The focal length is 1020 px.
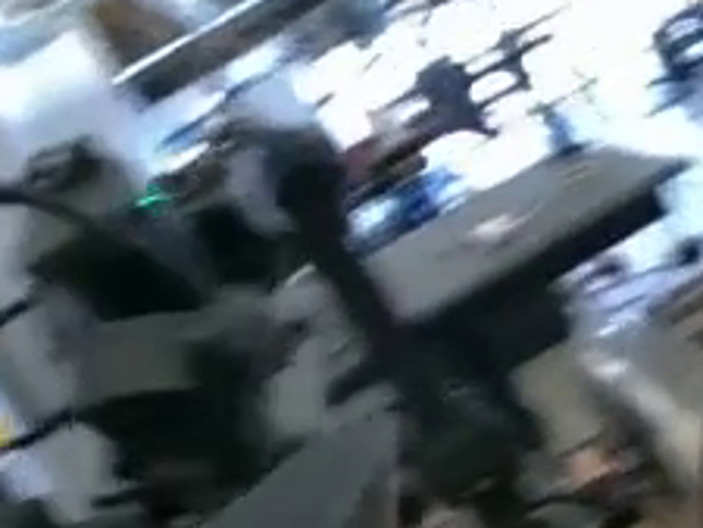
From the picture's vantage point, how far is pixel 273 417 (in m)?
0.427

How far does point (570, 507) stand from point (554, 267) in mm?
466

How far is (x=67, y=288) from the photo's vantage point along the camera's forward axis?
42.9 centimetres

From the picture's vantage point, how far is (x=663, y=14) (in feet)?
15.706

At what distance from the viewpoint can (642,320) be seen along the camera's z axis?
744 mm

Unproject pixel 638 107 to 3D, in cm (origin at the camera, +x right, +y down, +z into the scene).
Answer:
(137.3, -74.2, 471.0)

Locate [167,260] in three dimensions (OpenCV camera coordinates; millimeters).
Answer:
(-75, -1, 433)

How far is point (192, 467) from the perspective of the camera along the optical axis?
1.327ft

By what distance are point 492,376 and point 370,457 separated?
124.3 centimetres

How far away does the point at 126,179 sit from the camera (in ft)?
1.432

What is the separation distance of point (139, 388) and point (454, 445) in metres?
0.502

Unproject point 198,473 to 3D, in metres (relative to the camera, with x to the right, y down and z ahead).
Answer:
(-0.058, 0.082, 0.404)

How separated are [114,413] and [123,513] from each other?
0.040 m

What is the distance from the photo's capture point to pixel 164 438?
40.4 centimetres

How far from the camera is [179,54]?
16.389 feet

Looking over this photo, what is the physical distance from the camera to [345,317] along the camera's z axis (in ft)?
2.642
